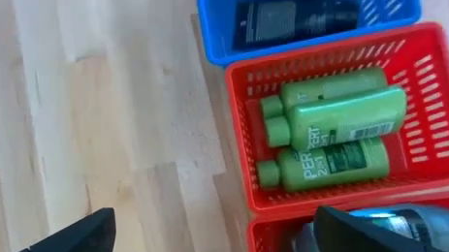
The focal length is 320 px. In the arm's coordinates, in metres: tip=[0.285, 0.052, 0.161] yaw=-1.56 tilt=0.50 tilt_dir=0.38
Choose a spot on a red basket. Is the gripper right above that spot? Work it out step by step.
Red basket: at (445, 105)
Going straight down, the gripper lands at: (242, 213)
Error right in the image ≈ 0.144 m
Error up in the image ≈ 0.078 m
Image right, in the arm's axes = (cos(yaw), sin(yaw)) = (cos(-1.56), sin(-1.56)) = (0.011, -1.000)
Image up, in the arm's axes = (-sin(yaw), cos(yaw)) = (1.000, 0.011)
Move = error right × image right + error up × image up = 0.144 × (0.011, -1.000) + 0.078 × (1.000, 0.011) = (0.080, -0.143) m
New position = tip + move = (0.285, 0.052) + (0.080, -0.143) = (0.365, -0.091) m
Distance to move = √(0.080² + (-0.143)²) = 0.164 m
Lined up (within 0.02 m)? 0.164 ≥ 0.02, so no
